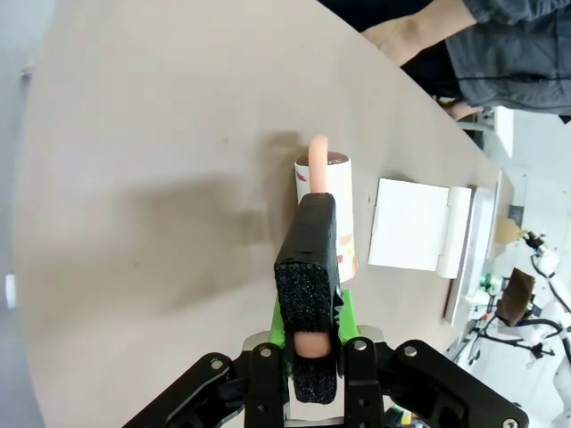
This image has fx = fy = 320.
depth check: the point at <182, 22> vs the point at <375, 177>, which is farther Answer: The point at <375, 177> is deeper.
Depth check: which is nearer the camera, the point at <153, 384> or the point at <558, 356>? Answer: The point at <153, 384> sits closer.
From the camera, how far is the point at <22, 237>? In inches, please. Answer: Somewhere near 4.8 inches.
